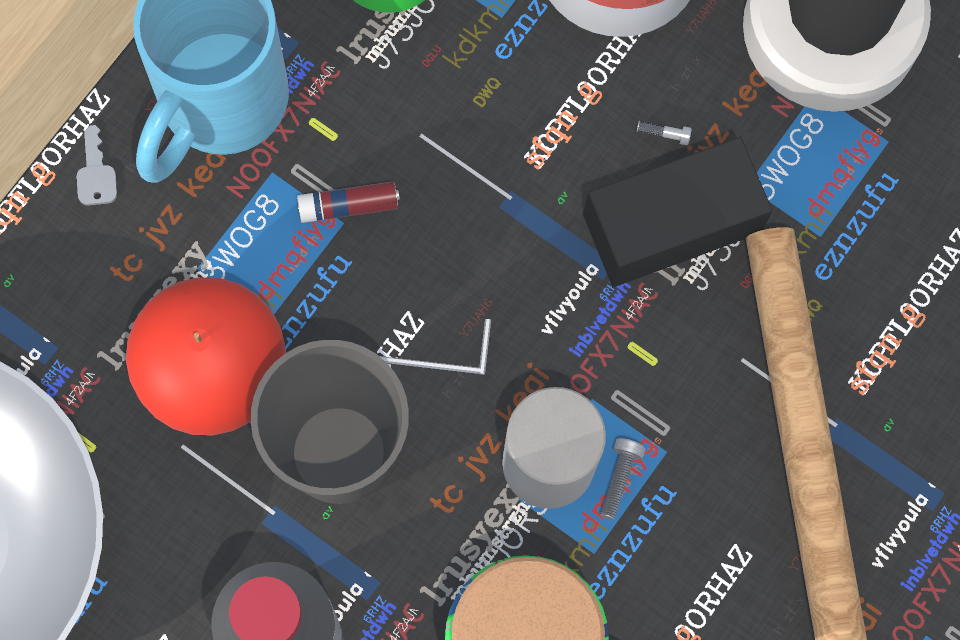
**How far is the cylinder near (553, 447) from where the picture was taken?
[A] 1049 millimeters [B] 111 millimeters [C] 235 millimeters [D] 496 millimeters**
[A] 1049 millimeters

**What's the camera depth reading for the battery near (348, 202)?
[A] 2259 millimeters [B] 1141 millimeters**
[B] 1141 millimeters

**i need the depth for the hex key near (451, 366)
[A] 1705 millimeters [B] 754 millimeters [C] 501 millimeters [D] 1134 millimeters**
[D] 1134 millimeters

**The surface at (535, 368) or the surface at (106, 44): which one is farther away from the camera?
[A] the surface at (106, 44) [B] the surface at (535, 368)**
[A] the surface at (106, 44)

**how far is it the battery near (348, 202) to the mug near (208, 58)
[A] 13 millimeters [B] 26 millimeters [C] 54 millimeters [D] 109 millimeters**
[D] 109 millimeters

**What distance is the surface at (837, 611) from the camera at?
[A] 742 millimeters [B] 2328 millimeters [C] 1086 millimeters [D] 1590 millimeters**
[C] 1086 millimeters

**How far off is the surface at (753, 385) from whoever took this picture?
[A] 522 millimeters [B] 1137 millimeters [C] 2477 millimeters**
[B] 1137 millimeters

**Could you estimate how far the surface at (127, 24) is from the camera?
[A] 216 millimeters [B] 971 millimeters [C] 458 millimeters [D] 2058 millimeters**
[D] 2058 millimeters

